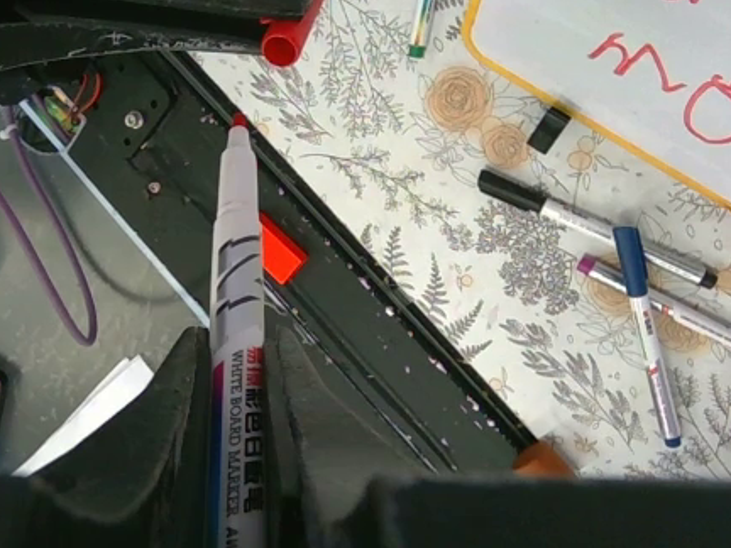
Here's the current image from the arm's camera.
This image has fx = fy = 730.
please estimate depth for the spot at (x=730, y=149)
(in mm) around 382 millimetres
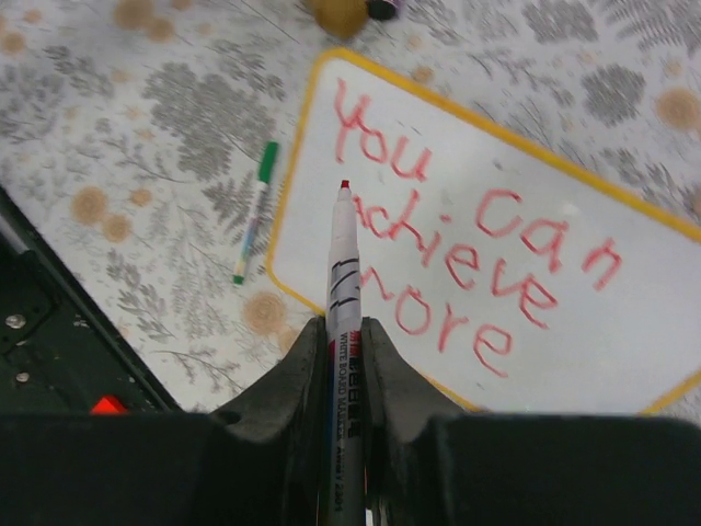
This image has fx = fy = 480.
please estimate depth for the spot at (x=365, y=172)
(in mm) around 319 millimetres
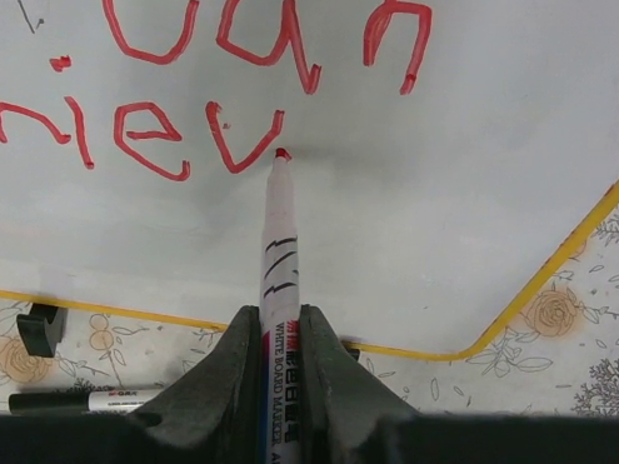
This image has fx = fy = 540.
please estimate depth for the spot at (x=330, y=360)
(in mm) around 102 millimetres
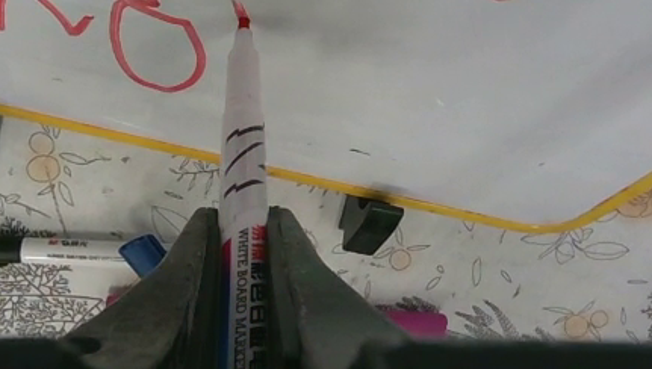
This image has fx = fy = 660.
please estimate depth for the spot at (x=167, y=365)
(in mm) around 64 millimetres
